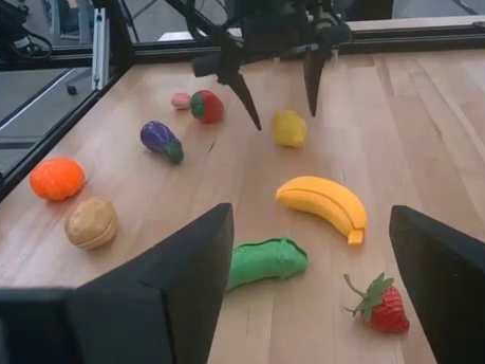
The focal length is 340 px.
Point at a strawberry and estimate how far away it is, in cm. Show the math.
Pixel: (379, 307)
Endpoints: (376, 280), (377, 330)
Size in pixels = √((377 - 376)² + (330 - 280)²) = 50 px
Real size ≈ 3.5 cm
Distance from the camera = focal length · real size / size in pixels = 340 · 3.5 / 50 = 23.8 cm
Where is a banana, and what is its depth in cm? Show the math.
Pixel: (309, 194)
Endpoints: (289, 180), (365, 227)
Size in pixels = √((365 - 289)² + (227 - 180)²) = 89 px
Real size ≈ 8.5 cm
Distance from the camera = focal length · real size / size in pixels = 340 · 8.5 / 89 = 32.5 cm
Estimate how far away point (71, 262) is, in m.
0.316
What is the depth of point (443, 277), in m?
0.078
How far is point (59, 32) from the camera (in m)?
2.166
